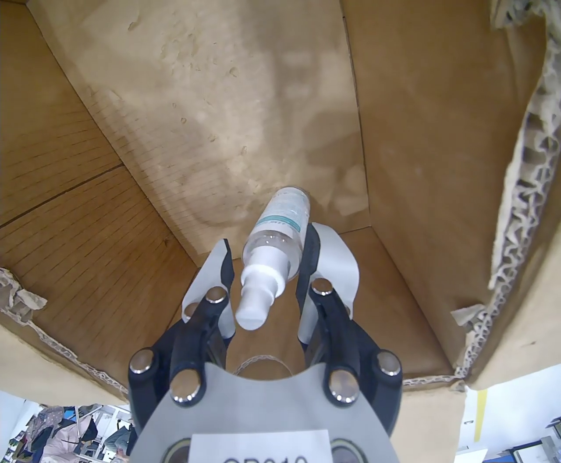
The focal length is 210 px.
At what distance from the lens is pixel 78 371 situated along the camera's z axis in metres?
0.138

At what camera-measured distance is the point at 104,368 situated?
152 millimetres

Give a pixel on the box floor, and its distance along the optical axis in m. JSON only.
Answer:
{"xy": [198, 109], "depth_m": 0.180}

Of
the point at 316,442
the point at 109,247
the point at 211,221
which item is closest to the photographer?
the point at 316,442

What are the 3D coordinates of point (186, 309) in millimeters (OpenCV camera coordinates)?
(-35, 33, 84)

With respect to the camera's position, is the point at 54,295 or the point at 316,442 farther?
the point at 54,295

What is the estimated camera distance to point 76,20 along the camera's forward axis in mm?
143

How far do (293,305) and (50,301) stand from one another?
17.0 centimetres

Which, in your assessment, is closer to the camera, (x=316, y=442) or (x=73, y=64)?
(x=316, y=442)

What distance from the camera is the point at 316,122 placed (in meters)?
0.183

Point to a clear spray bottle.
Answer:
[281, 218]

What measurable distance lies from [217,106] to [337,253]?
0.526 feet

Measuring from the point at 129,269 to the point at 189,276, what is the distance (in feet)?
0.252

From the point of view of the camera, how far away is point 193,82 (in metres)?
0.169

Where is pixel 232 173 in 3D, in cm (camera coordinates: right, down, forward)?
(-4.1, -5.3, 21.0)

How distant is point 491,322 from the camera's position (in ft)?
0.232

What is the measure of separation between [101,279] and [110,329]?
0.041 meters

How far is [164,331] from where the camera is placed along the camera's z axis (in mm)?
207

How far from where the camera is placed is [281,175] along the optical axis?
0.209m
